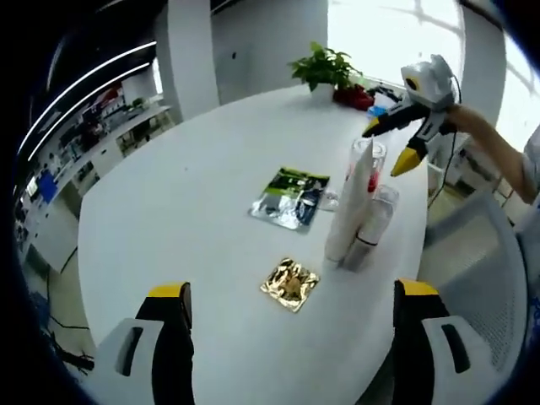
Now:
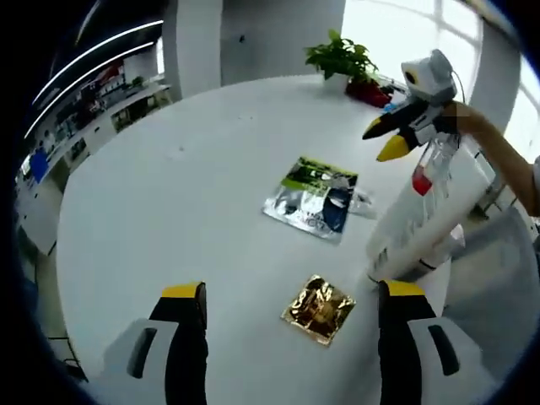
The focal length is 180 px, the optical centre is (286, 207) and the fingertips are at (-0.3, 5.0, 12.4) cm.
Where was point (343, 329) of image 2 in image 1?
[309, 298]
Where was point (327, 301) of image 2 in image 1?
[295, 277]
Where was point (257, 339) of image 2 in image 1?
[241, 306]
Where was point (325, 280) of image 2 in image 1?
[294, 261]
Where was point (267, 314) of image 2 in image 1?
[247, 287]
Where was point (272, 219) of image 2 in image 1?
[255, 219]
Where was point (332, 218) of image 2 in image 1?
[303, 214]
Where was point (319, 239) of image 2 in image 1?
[291, 231]
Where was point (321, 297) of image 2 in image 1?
[290, 274]
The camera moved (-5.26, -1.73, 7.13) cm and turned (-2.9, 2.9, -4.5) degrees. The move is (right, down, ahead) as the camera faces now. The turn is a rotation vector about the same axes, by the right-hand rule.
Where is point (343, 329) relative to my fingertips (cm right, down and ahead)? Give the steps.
Same point in image 1: (309, 298)
Lens distortion: too large to triangulate
Depth ≈ 15.5 cm
Right of the camera ≈ 6.2 cm
Down from the camera ≈ 13.3 cm
Offset = (right, down, depth) - fingertips = (6.2, 13.3, 15.5) - (-0.3, 5.0, 12.4) = (6.5, 8.3, 3.1) cm
Between the fingers? no
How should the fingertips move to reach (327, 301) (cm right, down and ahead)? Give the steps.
Same point in image 1: (295, 277)
Lens distortion: too large to triangulate
Depth ≈ 17.7 cm
Right of the camera ≈ 4.6 cm
Down from the camera ≈ 10.5 cm
Offset = (right, down, depth) - fingertips = (4.6, 10.5, 17.7) - (-0.3, 5.0, 12.4) = (4.9, 5.5, 5.3) cm
Between the fingers? no
